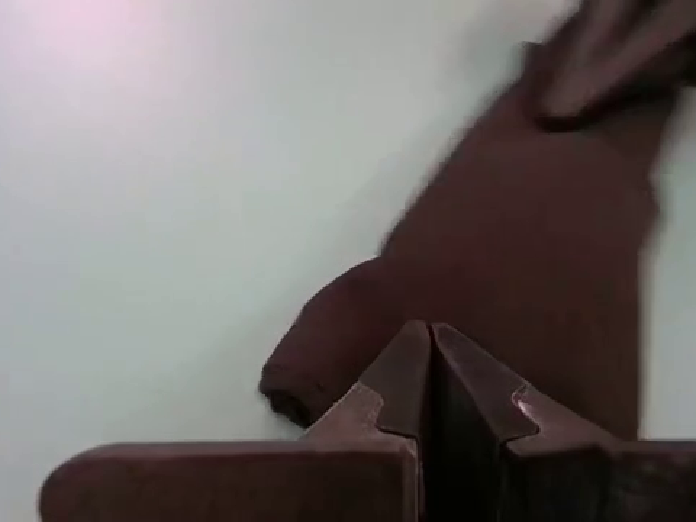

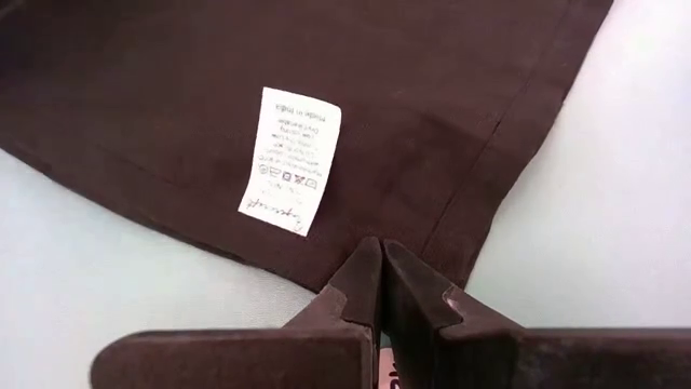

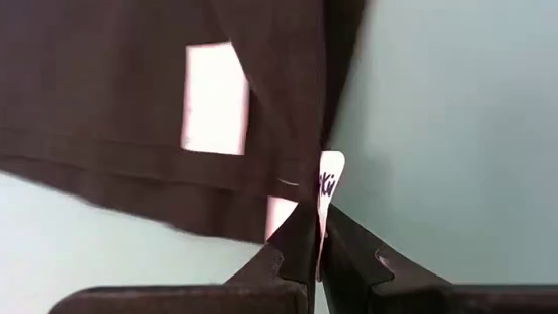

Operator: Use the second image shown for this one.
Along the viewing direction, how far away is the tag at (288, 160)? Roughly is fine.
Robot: 13 cm
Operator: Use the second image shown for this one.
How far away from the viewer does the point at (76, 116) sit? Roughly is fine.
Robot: 14 cm
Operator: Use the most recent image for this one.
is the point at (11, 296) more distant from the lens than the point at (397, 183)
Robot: yes
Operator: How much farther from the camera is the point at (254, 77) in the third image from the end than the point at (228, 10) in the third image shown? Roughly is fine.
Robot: 6 cm
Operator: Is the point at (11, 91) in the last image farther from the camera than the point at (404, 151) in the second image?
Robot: yes
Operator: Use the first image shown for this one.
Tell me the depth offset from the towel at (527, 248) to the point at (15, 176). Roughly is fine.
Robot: 3 cm
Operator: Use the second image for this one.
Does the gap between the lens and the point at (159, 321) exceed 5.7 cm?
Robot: yes
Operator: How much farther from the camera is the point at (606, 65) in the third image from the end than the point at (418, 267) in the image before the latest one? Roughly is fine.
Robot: 9 cm
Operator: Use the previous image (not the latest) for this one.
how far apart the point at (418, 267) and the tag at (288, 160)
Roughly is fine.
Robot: 6 cm
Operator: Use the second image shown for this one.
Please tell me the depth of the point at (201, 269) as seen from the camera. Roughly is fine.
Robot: 13 cm
